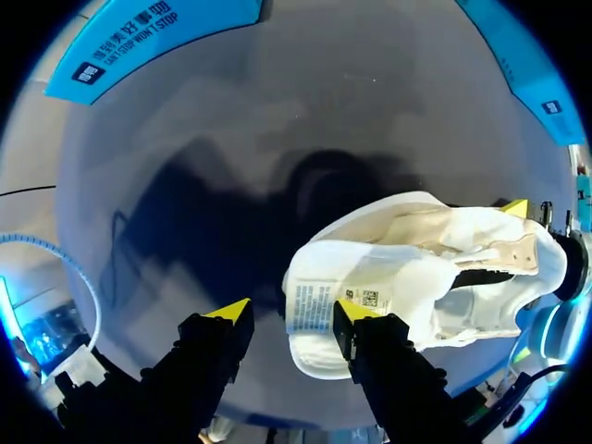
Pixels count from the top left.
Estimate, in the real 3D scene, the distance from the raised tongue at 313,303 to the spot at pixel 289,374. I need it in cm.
Approximately 15.8 centimetres.
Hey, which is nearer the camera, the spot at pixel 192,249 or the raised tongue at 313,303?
Closer: the raised tongue at 313,303
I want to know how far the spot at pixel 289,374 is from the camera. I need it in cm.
Somewhere near 19.0 centimetres.
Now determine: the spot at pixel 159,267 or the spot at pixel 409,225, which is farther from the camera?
The farther one is the spot at pixel 159,267.
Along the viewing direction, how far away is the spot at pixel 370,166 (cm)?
That's 14.8 centimetres.
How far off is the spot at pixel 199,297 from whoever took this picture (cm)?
The camera is 18.1 centimetres from the spot at pixel 199,297.
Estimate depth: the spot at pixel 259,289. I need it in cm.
Somewhere near 17.3 centimetres.
